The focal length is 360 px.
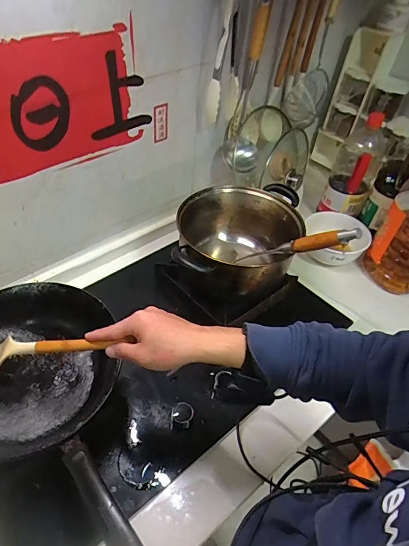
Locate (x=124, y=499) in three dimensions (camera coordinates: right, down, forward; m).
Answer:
(-0.124, 0.349, 0.530)

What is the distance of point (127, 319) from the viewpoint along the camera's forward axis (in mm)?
461

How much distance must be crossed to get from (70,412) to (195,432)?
220mm

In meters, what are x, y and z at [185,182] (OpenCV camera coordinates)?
(-0.052, -0.226, 0.940)

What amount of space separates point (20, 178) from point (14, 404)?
39.1 centimetres

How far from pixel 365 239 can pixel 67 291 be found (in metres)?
0.74

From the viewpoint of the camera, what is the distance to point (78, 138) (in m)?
0.67

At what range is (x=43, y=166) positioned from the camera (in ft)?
2.14

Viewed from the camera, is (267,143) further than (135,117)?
Yes

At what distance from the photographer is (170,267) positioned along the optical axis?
80.6cm

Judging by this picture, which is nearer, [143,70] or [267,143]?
[143,70]

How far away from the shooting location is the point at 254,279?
68.9 cm

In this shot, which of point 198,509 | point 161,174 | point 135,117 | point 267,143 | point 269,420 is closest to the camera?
point 198,509

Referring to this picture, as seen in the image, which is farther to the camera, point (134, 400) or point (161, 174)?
point (161, 174)

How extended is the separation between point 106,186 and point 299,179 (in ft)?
1.57

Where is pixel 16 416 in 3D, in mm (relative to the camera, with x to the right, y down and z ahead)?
(-296, 226, 537)

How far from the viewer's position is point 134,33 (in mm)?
620

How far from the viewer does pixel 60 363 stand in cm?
61.0

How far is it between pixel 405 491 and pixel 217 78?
2.427ft

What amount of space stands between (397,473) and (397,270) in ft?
1.90

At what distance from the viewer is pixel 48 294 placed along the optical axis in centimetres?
63.4

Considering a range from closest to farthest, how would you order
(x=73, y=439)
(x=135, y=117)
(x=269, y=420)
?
(x=73, y=439)
(x=269, y=420)
(x=135, y=117)

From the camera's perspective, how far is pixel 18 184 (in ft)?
2.10
